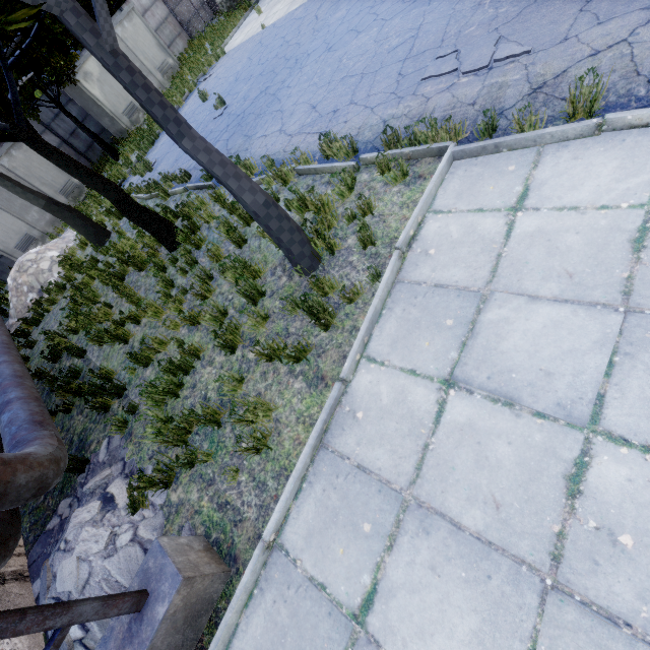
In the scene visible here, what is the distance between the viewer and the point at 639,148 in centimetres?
300

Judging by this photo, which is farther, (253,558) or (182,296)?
(182,296)

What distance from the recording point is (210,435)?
4246 millimetres

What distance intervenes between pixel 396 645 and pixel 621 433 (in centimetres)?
215

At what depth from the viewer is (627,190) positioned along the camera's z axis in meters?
2.89

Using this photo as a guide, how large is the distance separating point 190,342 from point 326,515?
340 cm

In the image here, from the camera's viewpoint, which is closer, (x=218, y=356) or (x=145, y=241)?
(x=218, y=356)

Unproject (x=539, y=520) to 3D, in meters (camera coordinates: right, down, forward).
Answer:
(1.46, 1.33, 2.21)

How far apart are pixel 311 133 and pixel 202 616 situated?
7.69 m

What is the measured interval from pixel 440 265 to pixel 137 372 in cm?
553

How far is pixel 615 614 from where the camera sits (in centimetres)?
186

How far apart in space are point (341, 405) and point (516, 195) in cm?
291

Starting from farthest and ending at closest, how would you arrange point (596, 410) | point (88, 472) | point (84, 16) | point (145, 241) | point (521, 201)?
1. point (145, 241)
2. point (88, 472)
3. point (521, 201)
4. point (84, 16)
5. point (596, 410)

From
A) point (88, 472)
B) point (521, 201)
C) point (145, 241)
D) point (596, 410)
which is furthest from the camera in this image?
point (145, 241)

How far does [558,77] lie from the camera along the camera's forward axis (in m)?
3.91

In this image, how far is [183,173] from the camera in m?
9.41

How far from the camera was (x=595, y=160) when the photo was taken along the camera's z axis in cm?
317

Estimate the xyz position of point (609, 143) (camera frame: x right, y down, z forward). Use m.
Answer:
(2.79, -1.77, 3.18)

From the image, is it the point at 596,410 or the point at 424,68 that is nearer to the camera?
the point at 596,410

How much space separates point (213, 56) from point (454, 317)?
18.6 meters

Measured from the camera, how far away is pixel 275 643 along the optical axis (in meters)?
2.72

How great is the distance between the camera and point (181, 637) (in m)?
2.90

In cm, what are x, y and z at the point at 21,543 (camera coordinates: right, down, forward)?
(-502, 362, 538)
